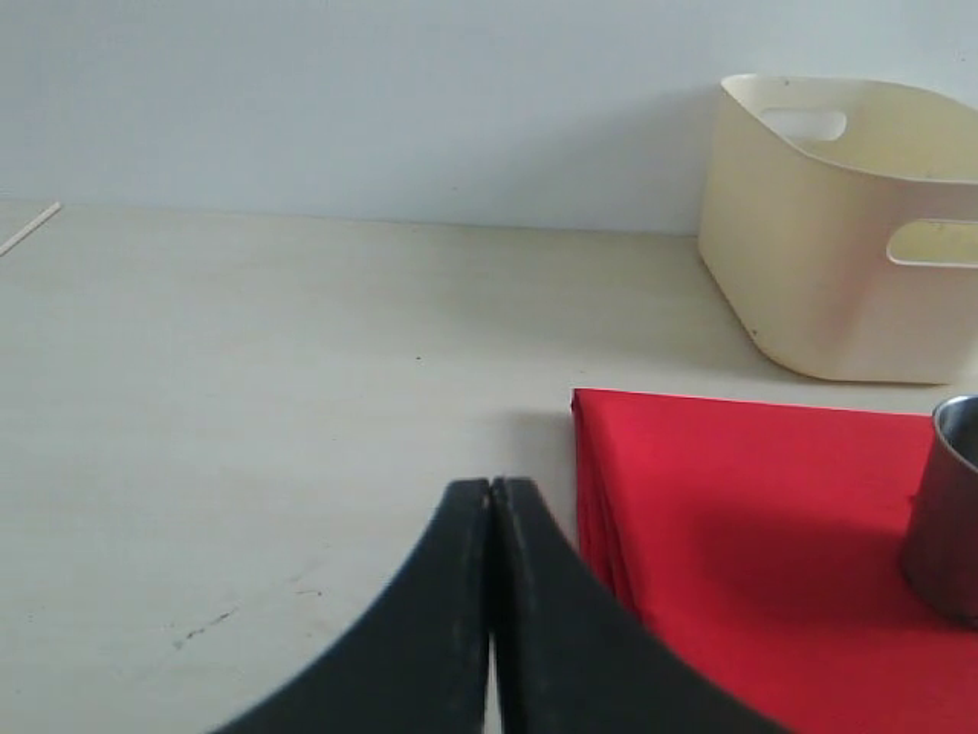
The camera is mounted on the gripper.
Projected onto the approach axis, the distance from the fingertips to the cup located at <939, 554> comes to 15.2 cm.
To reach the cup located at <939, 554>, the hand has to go right.
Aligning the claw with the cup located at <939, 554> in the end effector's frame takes 17.9 cm to the right and 11.7 cm down.
